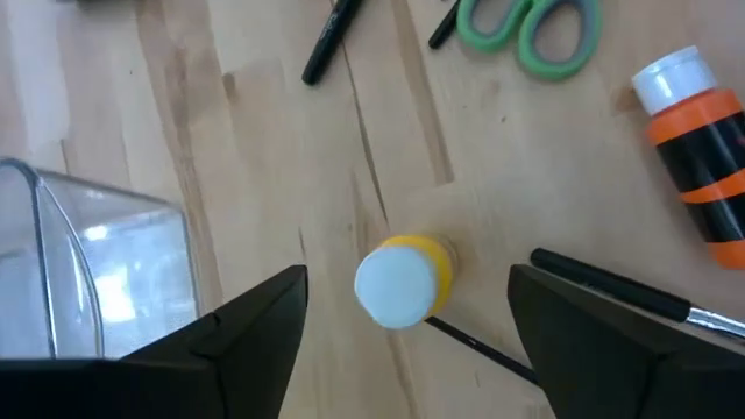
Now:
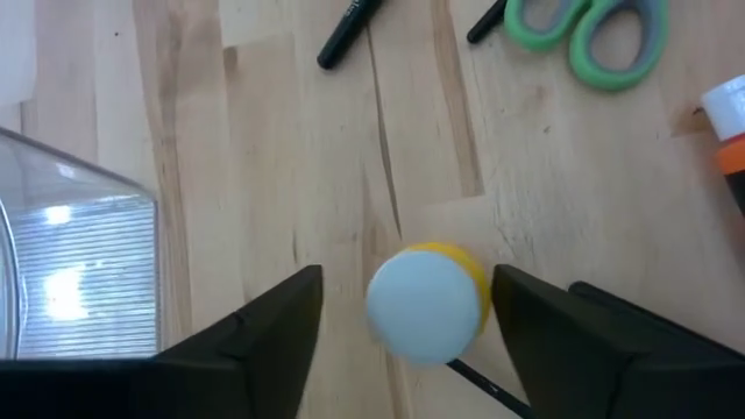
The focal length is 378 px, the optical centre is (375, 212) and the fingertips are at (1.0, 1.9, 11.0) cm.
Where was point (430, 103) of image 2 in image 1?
[401, 104]
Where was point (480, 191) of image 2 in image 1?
[451, 178]
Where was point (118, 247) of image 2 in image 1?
[155, 254]
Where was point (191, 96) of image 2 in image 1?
[200, 120]
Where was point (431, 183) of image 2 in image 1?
[409, 175]
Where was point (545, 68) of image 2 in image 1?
[497, 64]
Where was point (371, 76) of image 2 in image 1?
[350, 85]
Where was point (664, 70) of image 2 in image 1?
[602, 57]
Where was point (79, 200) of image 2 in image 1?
[120, 218]
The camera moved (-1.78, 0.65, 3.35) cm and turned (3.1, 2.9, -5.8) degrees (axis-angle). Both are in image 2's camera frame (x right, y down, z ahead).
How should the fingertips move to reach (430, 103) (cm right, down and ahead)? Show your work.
Match in image 1: (401, 104)
Lens distortion: small
Without the rotation = (401, 104) rotated by (-3.1, -2.9, 5.8) degrees = (391, 128)
Parallax in x = 391 - 430 = -39 px
Pixels from centre = 391 - 375 = 16 px
Depth = (focal length · move right - pixels from centre · move ahead) / parallax = (378 · (-1.78) - 16 · 3.35) / (-39) = (-672.84 - 53.6) / (-39) = -726.44 / (-39) = 18.6 cm
Right of the camera = (x - centre x) · depth / focal length = (430 - 375) · 18.6 / 378 = 2.7 cm
Down from the camera = (y - centre y) · depth / focal length = (103 - 212) · 18.6 / 378 = -5.4 cm
From the fingertips = (right, down, depth) - fingertips = (2.7, -5.4, 18.6) - (1.0, 1.9, 11.0) = (1.7, -7.3, 7.6) cm
Between the fingers? no
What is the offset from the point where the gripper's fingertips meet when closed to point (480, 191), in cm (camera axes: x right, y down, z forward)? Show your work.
Match in image 1: (451, 178)
Lens distortion: small
Without the rotation = (451, 178) rotated by (-3.1, -2.9, 5.8) degrees = (433, 206)
Parallax in x = 433 - 480 = -47 px
Pixels from centre = 433 - 375 = 58 px
Depth = (focal length · move right - pixels from centre · move ahead) / parallax = (378 · (-1.78) - 58 · 3.35) / (-47) = (-672.84 - 194.3) / (-47) = -867.14 / (-47) = 18.4 cm
Right of the camera = (x - centre x) · depth / focal length = (480 - 375) · 18.4 / 378 = 5.1 cm
Down from the camera = (y - centre y) · depth / focal length = (191 - 212) · 18.4 / 378 = -1.0 cm
From the fingertips = (right, down, depth) - fingertips = (5.1, -1.0, 18.4) - (1.0, 1.9, 11.0) = (4.1, -2.9, 7.4) cm
Between the fingers? no
